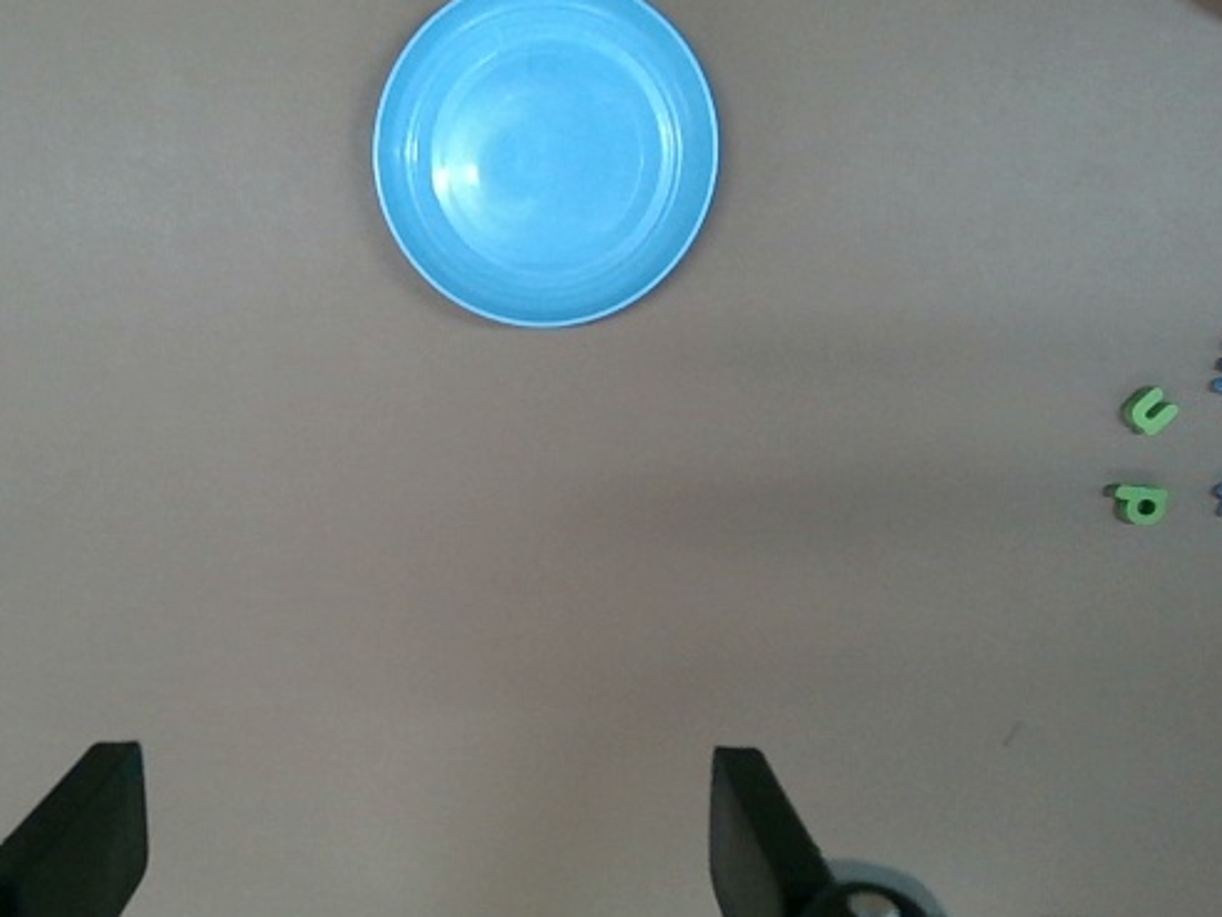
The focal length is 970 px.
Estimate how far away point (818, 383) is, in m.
0.603
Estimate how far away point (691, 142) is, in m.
0.562
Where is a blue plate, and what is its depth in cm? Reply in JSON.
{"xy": [545, 145], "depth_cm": 57.6}
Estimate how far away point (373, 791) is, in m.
0.664
